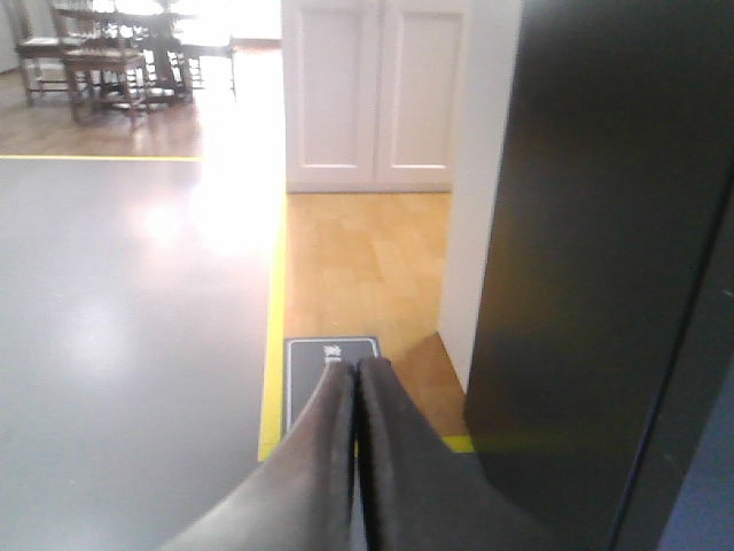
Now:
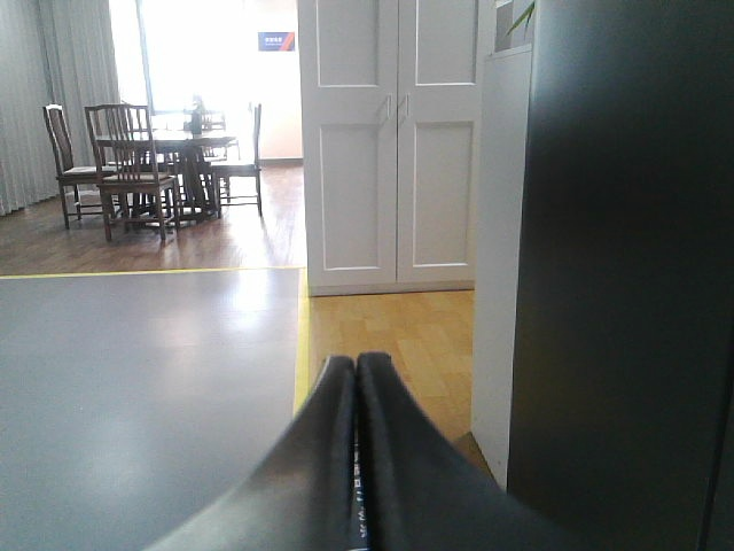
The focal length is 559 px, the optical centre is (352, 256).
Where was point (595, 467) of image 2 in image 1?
[551, 376]
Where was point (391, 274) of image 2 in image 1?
[369, 174]
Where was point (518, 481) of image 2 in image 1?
[478, 380]
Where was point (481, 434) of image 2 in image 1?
[447, 334]
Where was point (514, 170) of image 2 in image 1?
[503, 78]
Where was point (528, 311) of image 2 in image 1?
[503, 225]
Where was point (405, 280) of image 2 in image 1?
[383, 180]
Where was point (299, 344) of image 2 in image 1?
[275, 241]
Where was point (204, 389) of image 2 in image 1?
[180, 281]
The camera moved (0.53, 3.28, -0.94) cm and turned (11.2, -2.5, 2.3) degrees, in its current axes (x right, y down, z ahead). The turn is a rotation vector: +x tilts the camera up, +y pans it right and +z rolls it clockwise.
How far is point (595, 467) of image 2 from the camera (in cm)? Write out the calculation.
Same point in image 1: (551, 376)
Lens distortion: small
With the camera's turn undone = (551, 376) rotated by (-11.2, 2.5, -2.3) degrees = (600, 491)
Shift in y = 491 - 467 = 24 px
Pixels from centre = 491 - 256 = 235 px
Depth = (focal length * move down - pixels from centre * move ahead) / shift = (559 * 3.28 - 235 * (-0.94)) / 24 = (1833.52 - (-220.9)) / 24 = 2054.42 / 24 = 85.6 cm
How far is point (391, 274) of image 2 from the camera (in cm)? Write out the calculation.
Same point in image 1: (369, 174)
Lens distortion: small
With the camera's turn undone = (369, 174) rotated by (-11.2, 2.5, -2.3) degrees = (392, 283)
Shift in y = 283 - 274 = 9 px, too small to triangulate
Estimated depth: about 255.6 cm
